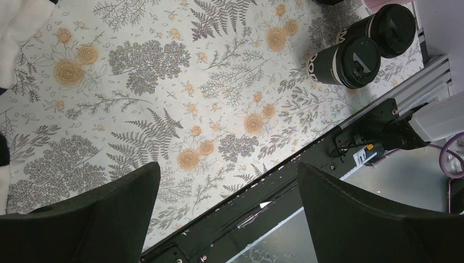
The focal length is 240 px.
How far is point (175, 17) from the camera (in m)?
0.398
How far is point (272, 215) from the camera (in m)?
0.529
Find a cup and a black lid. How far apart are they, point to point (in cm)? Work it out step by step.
Cup: pixel (345, 65), depth ≈ 38.4 cm
Black lid: pixel (393, 23), depth ≈ 40.1 cm
Offset in the image plane ≈ 12.1 cm
Depth offset = 40.1 - 38.4 = 1.7 cm
Total distance = sqrt(offset in the image plane^2 + depth offset^2) = sqrt(12.1^2 + 1.7^2) = 12.2 cm
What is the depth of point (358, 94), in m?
0.553
